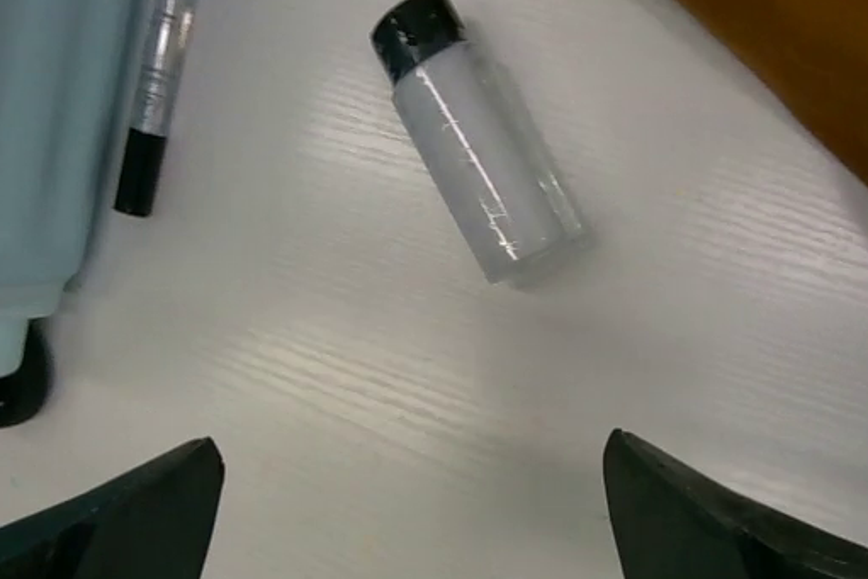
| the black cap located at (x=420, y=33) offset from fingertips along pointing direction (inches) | 5 |
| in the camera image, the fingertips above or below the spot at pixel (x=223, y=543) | above |
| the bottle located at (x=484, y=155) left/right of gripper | right |
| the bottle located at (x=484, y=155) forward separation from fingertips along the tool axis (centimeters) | 11 |
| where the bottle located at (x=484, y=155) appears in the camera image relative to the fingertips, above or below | above |
